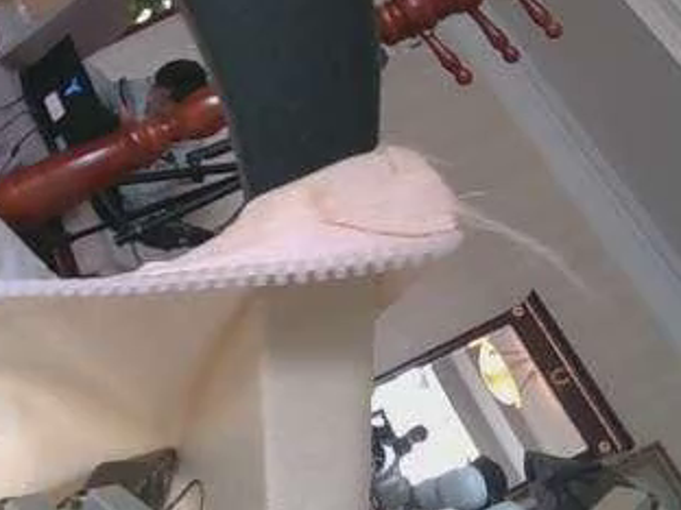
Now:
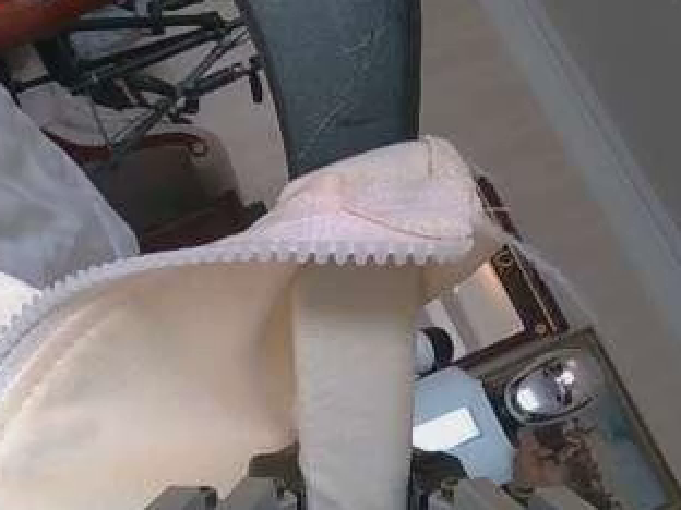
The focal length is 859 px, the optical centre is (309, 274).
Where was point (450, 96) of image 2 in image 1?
[493, 216]
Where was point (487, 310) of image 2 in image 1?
[550, 428]
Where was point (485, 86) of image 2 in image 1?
[528, 203]
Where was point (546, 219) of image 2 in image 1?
[601, 332]
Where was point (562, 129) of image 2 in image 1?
[609, 241]
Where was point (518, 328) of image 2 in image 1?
[581, 446]
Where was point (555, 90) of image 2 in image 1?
[598, 203]
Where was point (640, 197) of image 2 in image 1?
out of view
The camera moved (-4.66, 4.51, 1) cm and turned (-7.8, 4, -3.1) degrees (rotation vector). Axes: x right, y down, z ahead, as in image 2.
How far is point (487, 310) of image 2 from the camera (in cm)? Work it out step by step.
Match in image 1: (550, 428)
Lens distortion: small
With the camera's turn undone = (550, 428) rotated by (7.8, -4, 3.1) degrees = (478, 319)
Disparity in x = 478 - 487 = -9 px, too small to triangulate
Depth ≈ 352.5 cm
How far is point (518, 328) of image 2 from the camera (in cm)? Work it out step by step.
Match in image 1: (581, 446)
Lens distortion: small
With the camera's turn undone = (581, 446) rotated by (7.8, -4, 3.1) degrees = (506, 337)
Disparity in x = 506 - 518 = -12 px
Pixels from centre = 506 - 309 = 197 px
Depth = (focal length · move right - pixels from centre · move ahead) / disparity = (859 · (-4.66) - 197 · 1) / (-12) = (-4002.94 - 197) / (-12) = -4199.94 / (-12) = 350.0 cm
